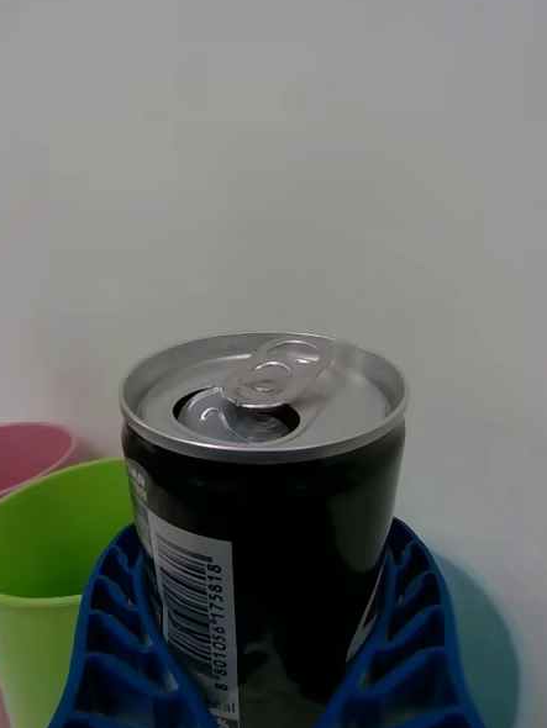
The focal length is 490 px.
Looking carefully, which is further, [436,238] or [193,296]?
[193,296]

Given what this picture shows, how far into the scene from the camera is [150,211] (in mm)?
356

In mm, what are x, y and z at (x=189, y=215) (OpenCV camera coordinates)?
(-59, -105, 339)

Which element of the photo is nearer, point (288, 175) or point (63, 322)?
point (288, 175)

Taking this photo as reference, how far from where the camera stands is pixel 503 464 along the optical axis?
0.898 ft

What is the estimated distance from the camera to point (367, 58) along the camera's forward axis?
25.7 cm

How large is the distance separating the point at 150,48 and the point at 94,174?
10.1cm

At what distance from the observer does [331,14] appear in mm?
260

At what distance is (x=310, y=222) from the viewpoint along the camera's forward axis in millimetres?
295

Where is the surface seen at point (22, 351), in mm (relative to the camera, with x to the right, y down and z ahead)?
(-257, -13, 490)

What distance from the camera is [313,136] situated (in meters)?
0.281

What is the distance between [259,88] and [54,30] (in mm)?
192

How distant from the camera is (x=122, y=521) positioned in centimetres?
40.4

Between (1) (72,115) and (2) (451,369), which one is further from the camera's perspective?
(1) (72,115)

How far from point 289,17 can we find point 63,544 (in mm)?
399

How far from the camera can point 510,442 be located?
0.269 metres

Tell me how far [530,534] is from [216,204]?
0.915ft

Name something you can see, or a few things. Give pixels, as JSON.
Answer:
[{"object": "can", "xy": [261, 505]}]
